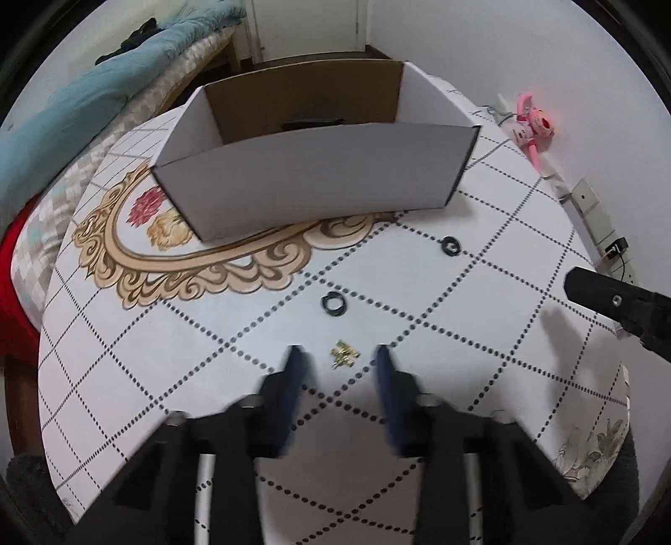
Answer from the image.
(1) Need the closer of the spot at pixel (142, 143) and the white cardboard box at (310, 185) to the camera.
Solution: white cardboard box at (310, 185)
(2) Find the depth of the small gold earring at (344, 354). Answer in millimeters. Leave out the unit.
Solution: 126
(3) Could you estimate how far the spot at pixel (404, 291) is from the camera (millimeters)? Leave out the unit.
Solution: 140
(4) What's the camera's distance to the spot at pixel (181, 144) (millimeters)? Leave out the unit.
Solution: 118
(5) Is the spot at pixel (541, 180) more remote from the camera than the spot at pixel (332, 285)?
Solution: Yes.
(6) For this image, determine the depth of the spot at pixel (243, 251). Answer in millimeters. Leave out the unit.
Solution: 152
